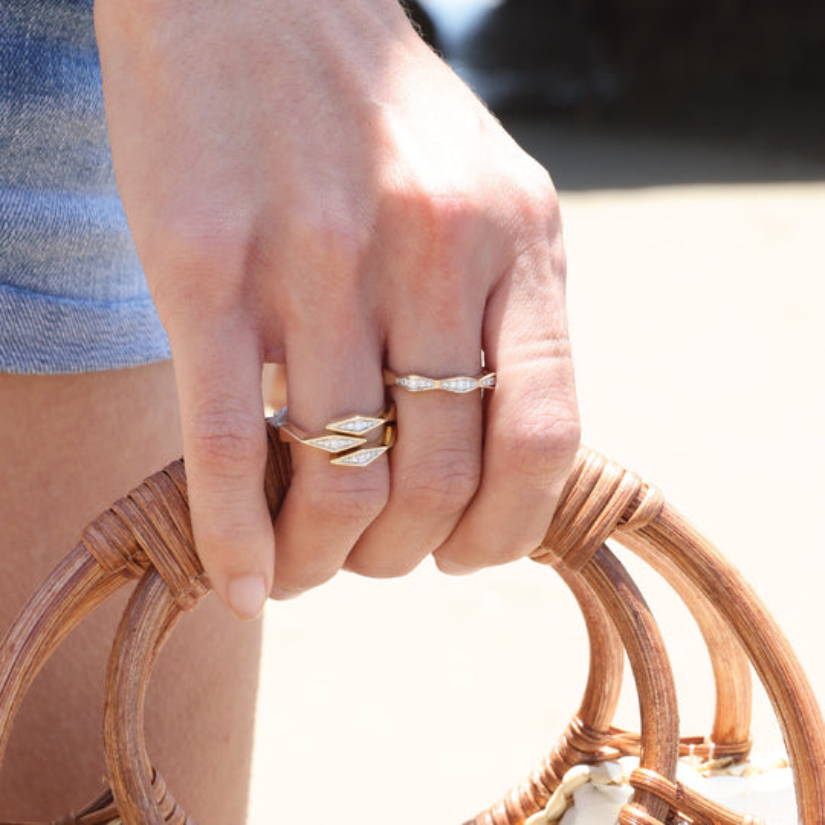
Input: Measure the straight-line distance from the diamond ring at x=347, y=437 to the surface at x=135, y=422. I need it in cm. Return JSON.
Output: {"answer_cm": 14.6}
Input: Camera distance of the surface at x=617, y=483 (cm)? Return JSON.
Output: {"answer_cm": 38.1}
Input: What's the depth to the diamond ring at x=347, y=437 (cm)? Return JSON.
Output: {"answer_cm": 33.3}
Input: Compute the depth of the surface at x=540, y=393 in camera coordinates. I need it in cm. Return JSON.
Output: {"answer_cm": 34.3}
Input: Please tell me the depth of the surface at x=135, y=422 as seen from the camera. I need it in cm. Return JSON.
Output: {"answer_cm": 46.6}
Input: How far back from the lens is the surface at x=155, y=136 (cm)? Return JSON.
Output: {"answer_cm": 34.0}
